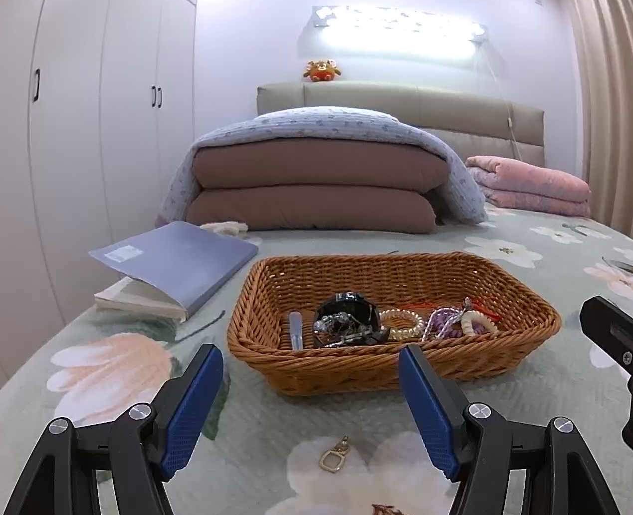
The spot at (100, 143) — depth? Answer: 1038 mm
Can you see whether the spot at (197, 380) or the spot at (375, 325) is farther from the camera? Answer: the spot at (375, 325)
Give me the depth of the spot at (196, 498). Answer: 138 mm
